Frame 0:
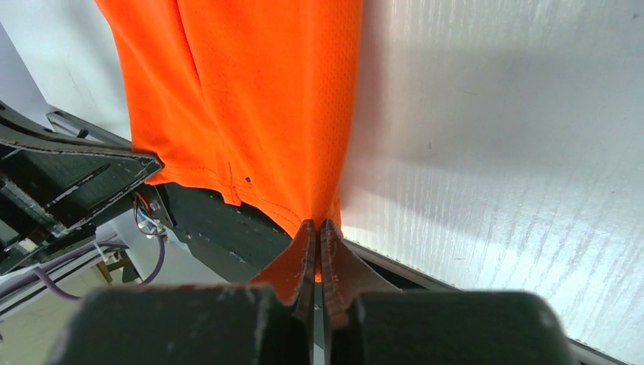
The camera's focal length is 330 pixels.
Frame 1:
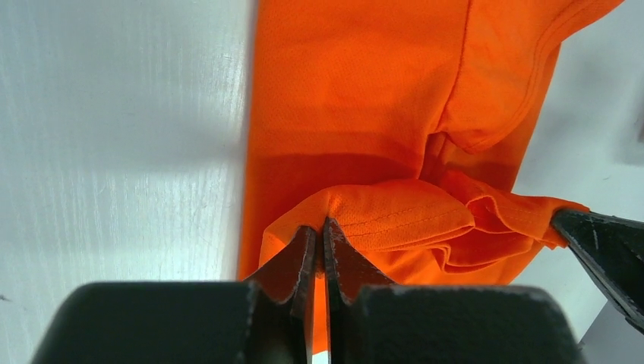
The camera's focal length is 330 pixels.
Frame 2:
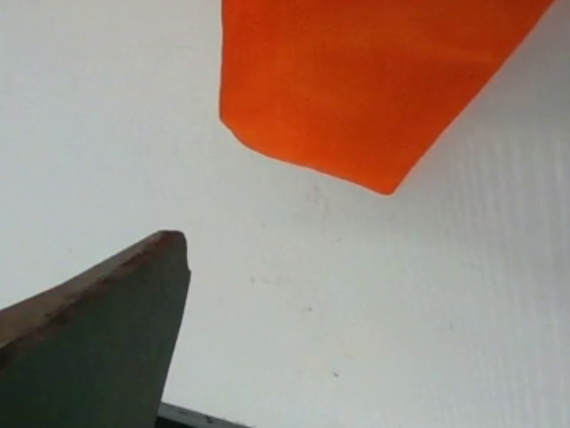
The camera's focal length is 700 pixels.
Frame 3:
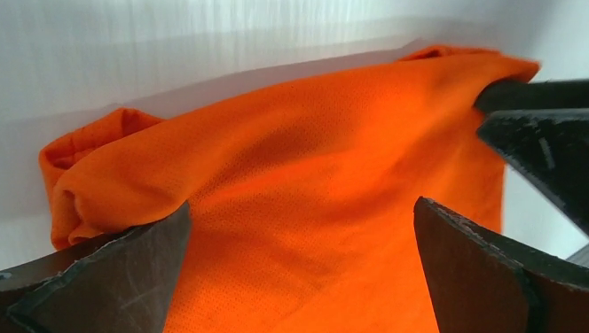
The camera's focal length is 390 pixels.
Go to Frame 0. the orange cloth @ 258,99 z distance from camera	6.7 inches
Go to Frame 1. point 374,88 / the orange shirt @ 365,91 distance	0.2 inches
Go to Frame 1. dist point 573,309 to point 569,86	17.3 inches
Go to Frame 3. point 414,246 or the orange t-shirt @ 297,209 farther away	point 414,246
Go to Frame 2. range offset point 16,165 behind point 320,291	3.7 inches
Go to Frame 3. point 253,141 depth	5.5 inches
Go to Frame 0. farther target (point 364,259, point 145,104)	point 145,104
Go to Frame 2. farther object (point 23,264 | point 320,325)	point 23,264
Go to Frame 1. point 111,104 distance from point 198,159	1.6 inches
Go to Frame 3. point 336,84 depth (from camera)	6.1 inches
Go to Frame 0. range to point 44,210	8.9 inches
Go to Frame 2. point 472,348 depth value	9.1 inches
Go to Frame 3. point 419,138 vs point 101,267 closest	point 101,267
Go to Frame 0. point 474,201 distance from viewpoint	5.1 inches
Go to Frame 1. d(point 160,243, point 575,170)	15.2 inches
